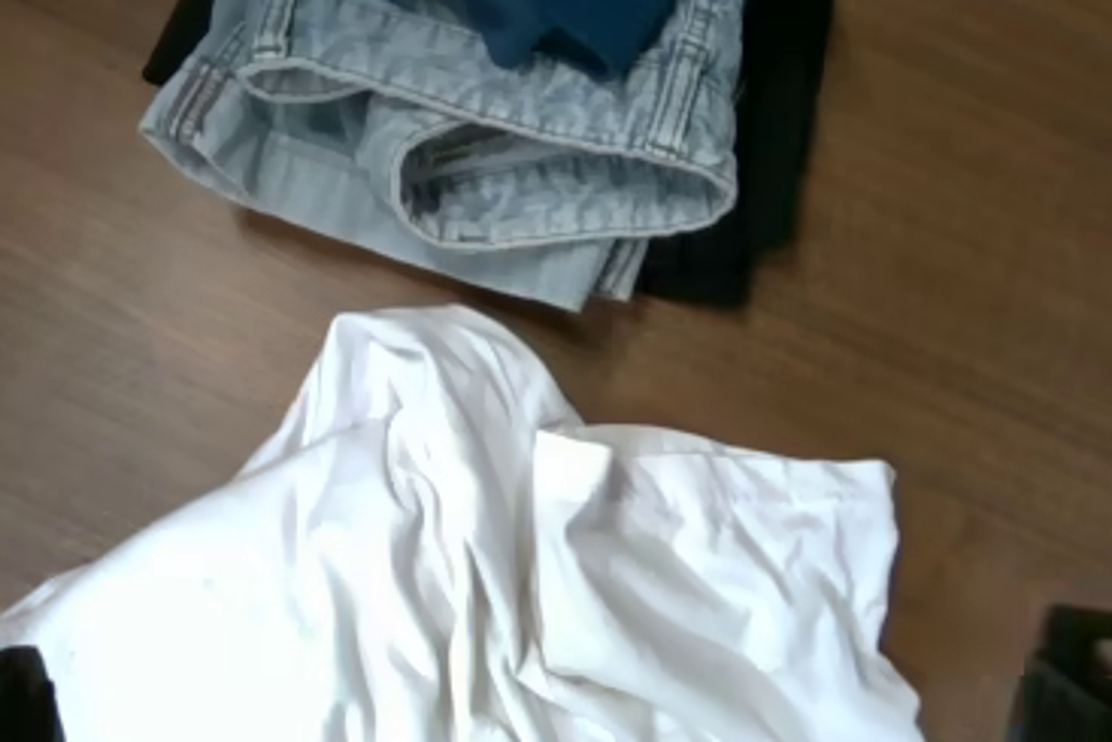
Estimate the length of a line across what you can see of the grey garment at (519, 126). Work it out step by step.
Real size ≈ 21.5 cm
Edge pixels: (158, 97), (731, 143)
Apparent size = sqrt((731 - 158)^2 + (143 - 97)^2) = 575 px
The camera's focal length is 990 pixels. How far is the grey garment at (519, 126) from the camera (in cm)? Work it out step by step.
Depth = focal length * real size / apparent size = 990 * 21.5 / 575 = 37.0 cm
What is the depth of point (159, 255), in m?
0.423
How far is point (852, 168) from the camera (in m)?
0.451
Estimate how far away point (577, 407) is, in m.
0.421
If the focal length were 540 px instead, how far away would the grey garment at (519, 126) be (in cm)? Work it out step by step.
Depth = focal length * real size / apparent size = 540 * 21.5 / 575 = 20.2 cm
